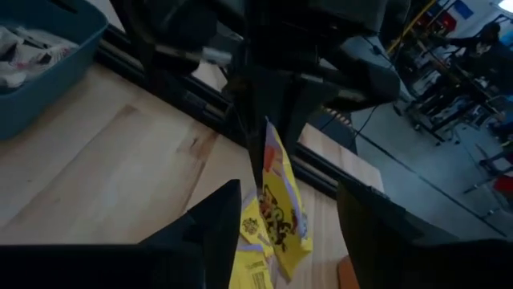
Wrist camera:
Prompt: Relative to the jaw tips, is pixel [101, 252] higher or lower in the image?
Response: Lower

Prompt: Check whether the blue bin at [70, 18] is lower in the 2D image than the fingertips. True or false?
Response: False

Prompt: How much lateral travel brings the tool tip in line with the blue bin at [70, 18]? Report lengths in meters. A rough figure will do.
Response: left 0.26

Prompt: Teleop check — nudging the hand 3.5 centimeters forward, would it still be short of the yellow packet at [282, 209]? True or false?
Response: False

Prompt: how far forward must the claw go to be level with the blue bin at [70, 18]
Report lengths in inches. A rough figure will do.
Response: 11

